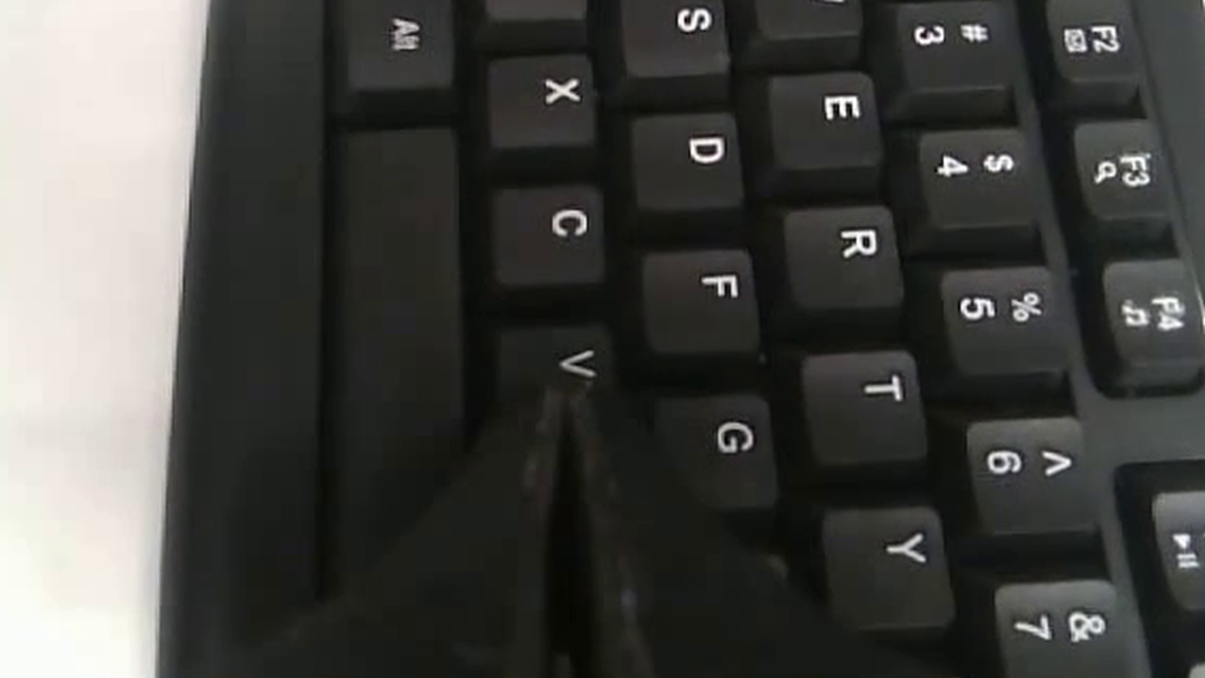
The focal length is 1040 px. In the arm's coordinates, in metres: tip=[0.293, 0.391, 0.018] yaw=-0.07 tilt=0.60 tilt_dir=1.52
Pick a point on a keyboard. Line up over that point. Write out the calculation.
Keyboard: at (702, 151)
Spot straight below the gripper: (563, 514)
Offset right in the picture ~ 0.019 m
Offset up in the picture ~ 0.047 m
Picture right, in the arm's axes = (cos(yaw), sin(yaw)) = (cos(-0.07), sin(-0.07)) = (0.998, -0.070)
Picture up, in the arm's axes = (-sin(yaw), cos(yaw)) = (0.070, 0.998)
Move = offset right * picture right + offset up * picture up = 0.019 * (0.998, -0.070) + 0.047 * (0.070, 0.998) = (0.022, 0.046) m
New position = tip + move = (0.293, 0.391) + (0.022, 0.046) = (0.315, 0.437) m
Length of the move = sqrt(0.022**2 + 0.046**2) = 0.051 m
Lined up before moving (within 0.02 m)? 0.051 >= 0.02, so no
